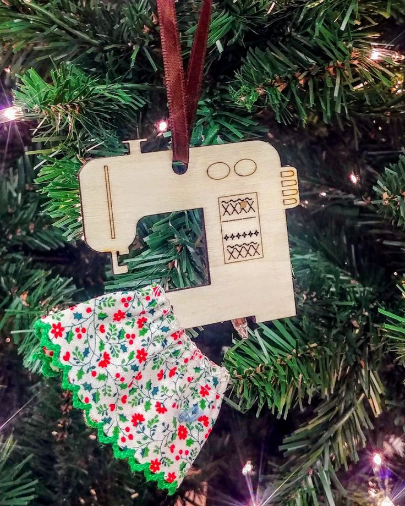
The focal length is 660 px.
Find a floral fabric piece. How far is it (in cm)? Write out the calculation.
Position in the image: (136, 379)
Edges: (77, 305), (196, 455)
Size in pixels = sqrt((196 - 77)^2 + (455 - 305)^2) = 191 px
Physical size ≈ 7.7 cm
Distance from the camera = focal length * physical size / size in pixels = 660 * 7.7 / 191 = 26.6 cm
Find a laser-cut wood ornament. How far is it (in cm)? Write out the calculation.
Position in the image: (229, 223)
Edges: (85, 163), (290, 264)
Size in pixels = sqrt((290 - 85)^2 + (264 - 163)^2) = 229 px
Physical size ≈ 9.4 cm
Distance from the camera = focal length * physical size / size in pixels = 660 * 9.4 / 229 = 27.1 cm
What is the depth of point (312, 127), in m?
0.30
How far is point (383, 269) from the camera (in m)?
0.29
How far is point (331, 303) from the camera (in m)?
0.28
